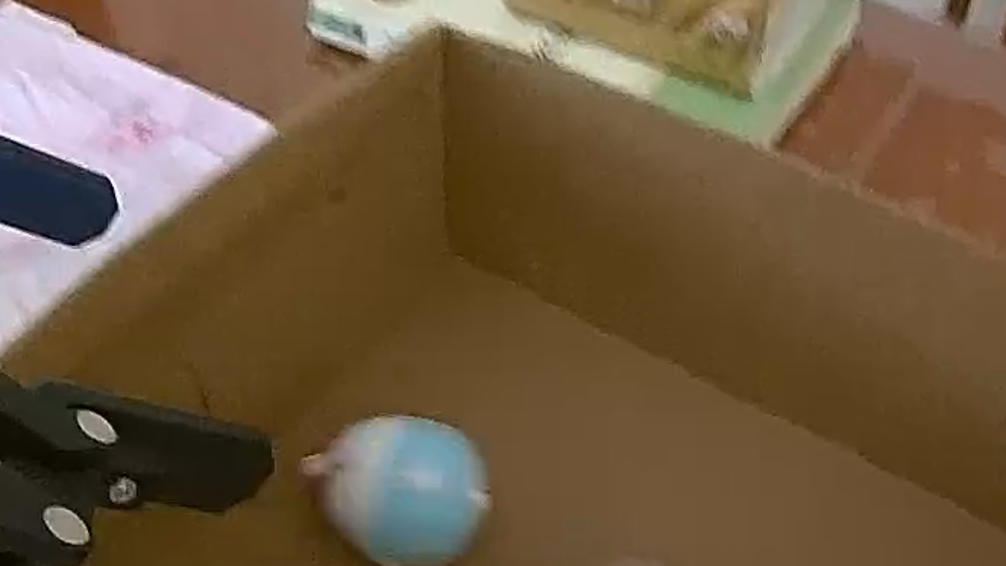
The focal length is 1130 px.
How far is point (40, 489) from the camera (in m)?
0.138
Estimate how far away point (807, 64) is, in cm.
52.9
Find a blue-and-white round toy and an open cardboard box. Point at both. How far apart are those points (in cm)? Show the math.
Blue-and-white round toy: at (404, 489), depth ≈ 31.5 cm
Open cardboard box: at (832, 292), depth ≈ 34.6 cm
Difference in the image plane ≈ 13.8 cm
Depth difference = 34.6 - 31.5 = 3.1 cm
Total distance = sqrt(difference in the image plane^2 + depth difference^2) = sqrt(13.8^2 + 3.1^2) = 14.1 cm
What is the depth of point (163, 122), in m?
0.469
